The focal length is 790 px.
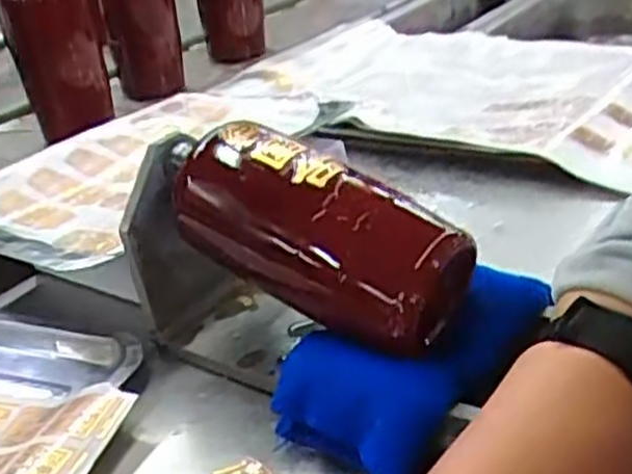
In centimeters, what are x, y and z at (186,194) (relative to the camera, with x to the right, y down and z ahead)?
(-7.7, -2.5, 47.3)

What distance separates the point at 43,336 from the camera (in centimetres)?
54.9

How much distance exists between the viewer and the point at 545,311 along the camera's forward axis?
0.433m

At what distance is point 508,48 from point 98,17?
0.500 metres

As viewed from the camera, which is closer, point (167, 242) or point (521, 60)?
point (167, 242)

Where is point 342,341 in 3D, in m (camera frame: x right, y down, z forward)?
(0.014, 0.055, 0.420)

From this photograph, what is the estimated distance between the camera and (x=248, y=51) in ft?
3.558

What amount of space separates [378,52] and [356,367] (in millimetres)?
701

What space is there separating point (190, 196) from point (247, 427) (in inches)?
5.45

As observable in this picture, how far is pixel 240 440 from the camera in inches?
17.34

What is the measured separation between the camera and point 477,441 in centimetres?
29.9

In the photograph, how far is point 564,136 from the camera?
70.2 centimetres

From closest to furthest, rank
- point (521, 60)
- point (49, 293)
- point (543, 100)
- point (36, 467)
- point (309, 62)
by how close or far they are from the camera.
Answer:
point (36, 467)
point (49, 293)
point (543, 100)
point (521, 60)
point (309, 62)

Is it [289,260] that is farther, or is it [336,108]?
[336,108]

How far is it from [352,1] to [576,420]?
4.337 ft

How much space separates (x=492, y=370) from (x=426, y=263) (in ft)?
0.208

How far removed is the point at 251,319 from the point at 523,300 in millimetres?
180

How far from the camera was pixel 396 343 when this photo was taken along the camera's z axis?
40.7 centimetres

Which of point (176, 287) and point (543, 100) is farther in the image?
point (543, 100)

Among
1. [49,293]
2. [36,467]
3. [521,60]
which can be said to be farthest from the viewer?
[521,60]

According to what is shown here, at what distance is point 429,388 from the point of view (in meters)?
0.389

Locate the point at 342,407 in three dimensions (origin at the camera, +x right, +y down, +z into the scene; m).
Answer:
(0.013, 0.085, 0.395)

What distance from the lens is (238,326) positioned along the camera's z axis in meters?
0.518
